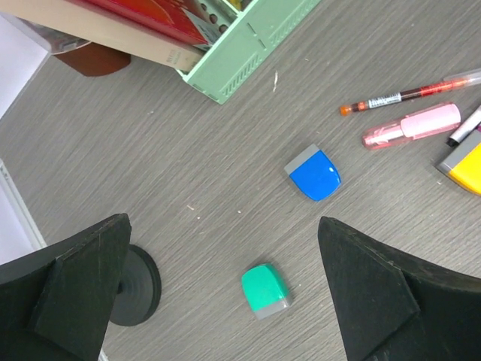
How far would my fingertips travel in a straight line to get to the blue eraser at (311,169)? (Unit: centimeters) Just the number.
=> 21.3
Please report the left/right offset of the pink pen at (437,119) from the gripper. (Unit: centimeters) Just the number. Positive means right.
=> 20.2
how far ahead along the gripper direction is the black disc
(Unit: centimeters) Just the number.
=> 7.1
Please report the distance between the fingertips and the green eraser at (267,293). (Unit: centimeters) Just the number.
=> 23.1
